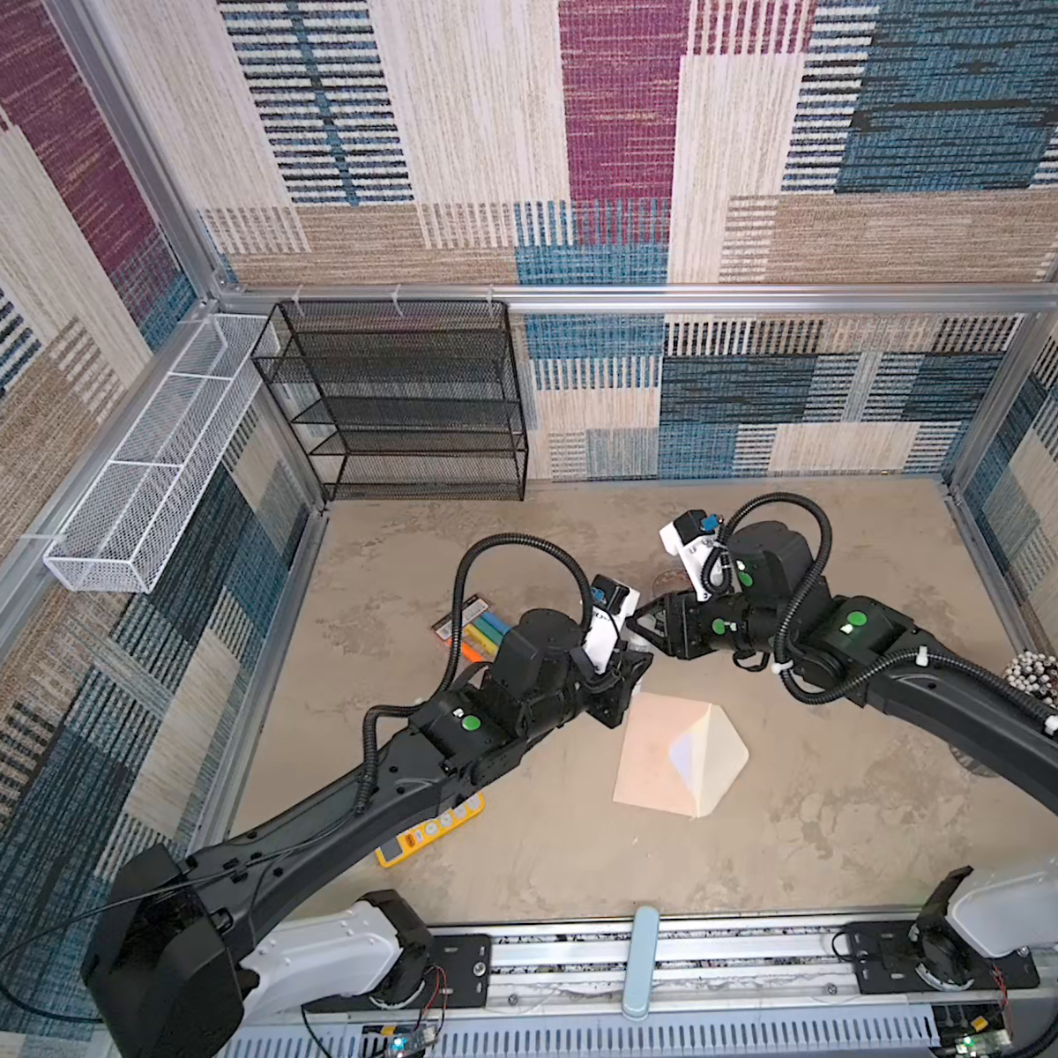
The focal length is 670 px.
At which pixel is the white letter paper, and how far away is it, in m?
(688, 751), 0.915 m
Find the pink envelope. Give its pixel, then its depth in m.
(680, 756), 0.910 m
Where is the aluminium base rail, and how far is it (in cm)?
(795, 983), 74.4 cm
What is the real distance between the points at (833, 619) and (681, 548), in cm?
17.4
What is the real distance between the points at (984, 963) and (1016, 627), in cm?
60.3
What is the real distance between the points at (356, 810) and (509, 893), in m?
0.396
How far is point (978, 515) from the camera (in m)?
1.210
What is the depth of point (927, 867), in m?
0.816
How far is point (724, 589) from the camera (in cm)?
67.0
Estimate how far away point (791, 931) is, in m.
0.783
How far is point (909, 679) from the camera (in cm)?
51.5
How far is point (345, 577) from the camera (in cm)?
112.3
